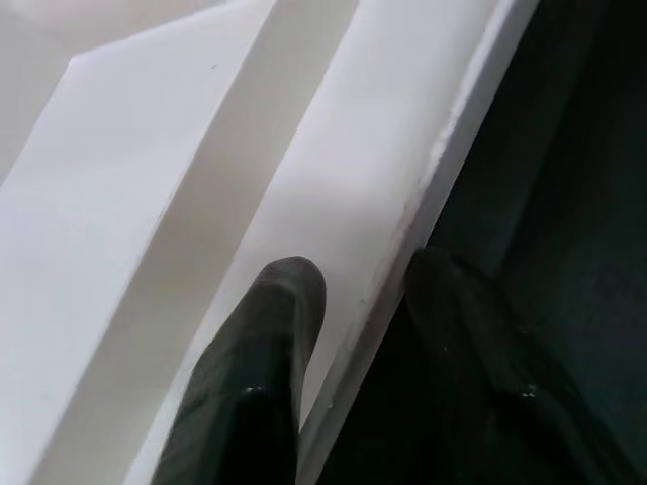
(1) Is the spot at (333, 255) nearer the camera than the spot at (340, 119), or is it the reverse?
Solution: spot at (333, 255)
(2) Estimate the distance from the camera to the spot at (300, 263). Give it in inches. Digits only.
Solution: 3.4
(3) How far away does the spot at (500, 220) sit from the point where this was shot, in inches? Digits only.
Solution: 4.4
